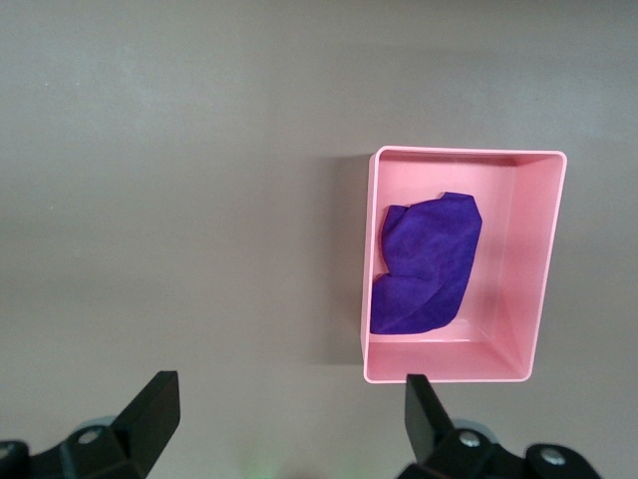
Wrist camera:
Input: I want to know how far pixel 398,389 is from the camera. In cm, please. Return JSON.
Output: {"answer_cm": 65.4}
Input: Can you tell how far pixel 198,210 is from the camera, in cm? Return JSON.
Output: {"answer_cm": 56.8}
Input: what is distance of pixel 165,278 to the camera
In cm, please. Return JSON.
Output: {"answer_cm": 59.0}
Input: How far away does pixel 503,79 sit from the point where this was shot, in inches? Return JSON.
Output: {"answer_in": 21.5}
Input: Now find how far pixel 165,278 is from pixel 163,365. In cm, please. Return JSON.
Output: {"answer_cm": 14.9}
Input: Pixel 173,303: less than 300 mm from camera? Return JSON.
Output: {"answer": false}
